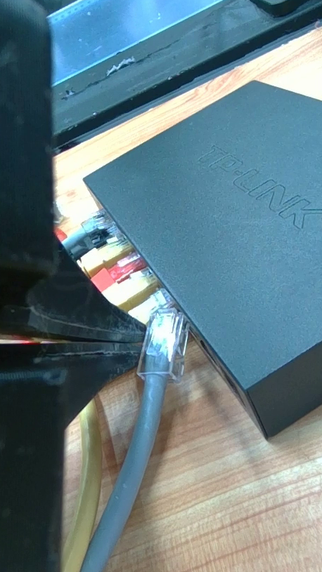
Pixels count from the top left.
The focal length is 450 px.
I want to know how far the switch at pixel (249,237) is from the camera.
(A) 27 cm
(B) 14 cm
B
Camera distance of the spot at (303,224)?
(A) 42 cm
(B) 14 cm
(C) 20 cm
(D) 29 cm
B
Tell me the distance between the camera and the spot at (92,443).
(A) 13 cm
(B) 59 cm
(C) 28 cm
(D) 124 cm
A
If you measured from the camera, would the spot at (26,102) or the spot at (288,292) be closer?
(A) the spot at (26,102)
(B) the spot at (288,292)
A
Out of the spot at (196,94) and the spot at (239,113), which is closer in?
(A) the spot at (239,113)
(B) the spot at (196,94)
A
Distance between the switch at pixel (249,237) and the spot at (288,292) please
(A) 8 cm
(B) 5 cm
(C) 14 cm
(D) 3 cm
D
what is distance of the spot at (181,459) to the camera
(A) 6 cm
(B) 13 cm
B
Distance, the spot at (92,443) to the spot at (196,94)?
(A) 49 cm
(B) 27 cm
B
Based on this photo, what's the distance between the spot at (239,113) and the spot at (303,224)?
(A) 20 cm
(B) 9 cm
B
